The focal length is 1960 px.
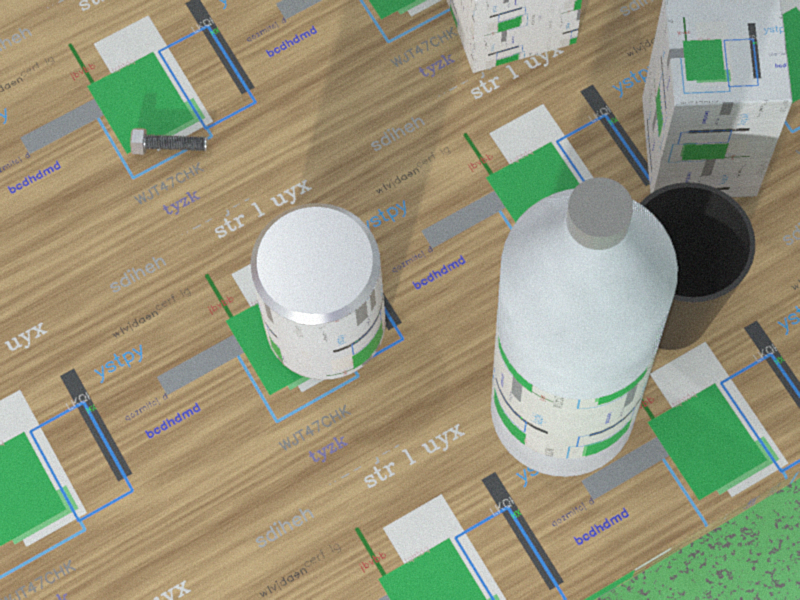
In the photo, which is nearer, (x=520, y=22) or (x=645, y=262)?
(x=645, y=262)

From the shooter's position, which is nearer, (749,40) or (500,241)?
(749,40)

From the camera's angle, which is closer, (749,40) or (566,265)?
(566,265)

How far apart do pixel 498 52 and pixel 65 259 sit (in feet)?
1.004

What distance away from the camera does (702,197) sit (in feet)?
3.694

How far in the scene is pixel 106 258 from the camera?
4.051 feet

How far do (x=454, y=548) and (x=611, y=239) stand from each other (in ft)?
1.060

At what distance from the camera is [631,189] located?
1243 millimetres

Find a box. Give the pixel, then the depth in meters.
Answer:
[716,93], 1.113 meters

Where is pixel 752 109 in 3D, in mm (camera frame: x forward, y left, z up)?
(1120, -202, 109)

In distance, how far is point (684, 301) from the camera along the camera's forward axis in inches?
43.07

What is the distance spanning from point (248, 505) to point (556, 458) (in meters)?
0.188

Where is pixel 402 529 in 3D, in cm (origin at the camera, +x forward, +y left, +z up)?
(117.0, -0.1, -13.7)

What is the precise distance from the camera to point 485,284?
4.012ft

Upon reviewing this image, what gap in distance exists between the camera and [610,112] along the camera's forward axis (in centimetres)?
126.2

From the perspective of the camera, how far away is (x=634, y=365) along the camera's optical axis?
1006 mm

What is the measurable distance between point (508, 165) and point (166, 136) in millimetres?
220

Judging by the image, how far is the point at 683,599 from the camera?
176.0cm

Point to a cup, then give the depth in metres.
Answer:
(701,255), 1.182 metres
